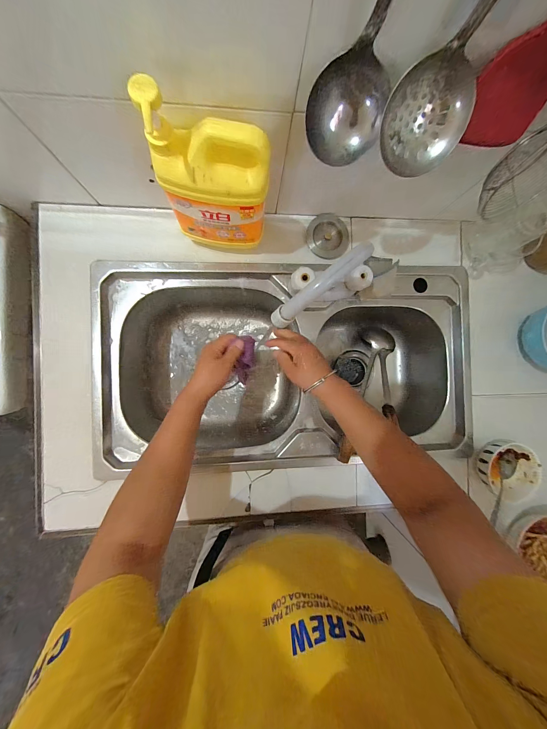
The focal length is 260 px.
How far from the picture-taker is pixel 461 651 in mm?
200

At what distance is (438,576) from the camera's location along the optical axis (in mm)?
283

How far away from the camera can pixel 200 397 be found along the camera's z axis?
394 mm

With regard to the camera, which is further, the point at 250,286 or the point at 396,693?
the point at 250,286

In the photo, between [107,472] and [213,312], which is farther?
[213,312]

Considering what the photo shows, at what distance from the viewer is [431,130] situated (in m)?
0.296

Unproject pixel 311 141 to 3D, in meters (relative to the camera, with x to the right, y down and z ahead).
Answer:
(0.043, -0.256, 0.298)

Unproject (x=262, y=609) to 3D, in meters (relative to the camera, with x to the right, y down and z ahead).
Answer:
(-0.010, 0.227, 0.240)

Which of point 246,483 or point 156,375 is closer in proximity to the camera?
point 246,483

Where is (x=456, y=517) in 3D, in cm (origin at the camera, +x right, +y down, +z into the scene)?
(20.6, 17.2, 29.2)

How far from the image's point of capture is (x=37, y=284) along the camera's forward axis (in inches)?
18.42

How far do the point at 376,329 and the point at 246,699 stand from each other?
64.9 cm

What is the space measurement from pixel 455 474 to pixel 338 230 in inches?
22.05

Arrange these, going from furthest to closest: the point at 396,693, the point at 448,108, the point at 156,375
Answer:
1. the point at 156,375
2. the point at 448,108
3. the point at 396,693

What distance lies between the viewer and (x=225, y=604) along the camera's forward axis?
0.244 meters

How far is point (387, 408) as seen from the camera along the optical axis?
22.13 inches

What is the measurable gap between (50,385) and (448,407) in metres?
0.788

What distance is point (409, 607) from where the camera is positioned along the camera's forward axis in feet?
0.749

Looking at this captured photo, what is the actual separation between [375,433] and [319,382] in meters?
0.109

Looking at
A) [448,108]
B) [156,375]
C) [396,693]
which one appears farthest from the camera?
[156,375]

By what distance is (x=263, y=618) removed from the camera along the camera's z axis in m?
0.234

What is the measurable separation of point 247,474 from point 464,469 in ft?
1.469

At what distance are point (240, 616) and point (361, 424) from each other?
25.9 cm
